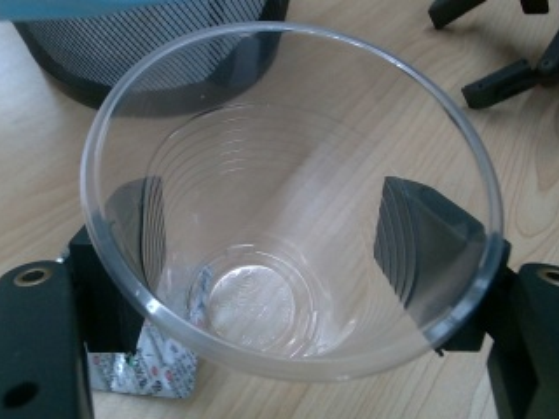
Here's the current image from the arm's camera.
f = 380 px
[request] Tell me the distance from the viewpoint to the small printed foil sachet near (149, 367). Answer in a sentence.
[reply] The small printed foil sachet near (149, 367) is at a depth of 16.0 centimetres.
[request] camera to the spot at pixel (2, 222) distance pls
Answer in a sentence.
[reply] The spot at pixel (2, 222) is at a depth of 19.6 centimetres.
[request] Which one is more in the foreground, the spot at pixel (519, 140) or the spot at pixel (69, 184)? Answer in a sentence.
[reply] For the spot at pixel (519, 140) versus the spot at pixel (69, 184), closer to the camera is the spot at pixel (69, 184).
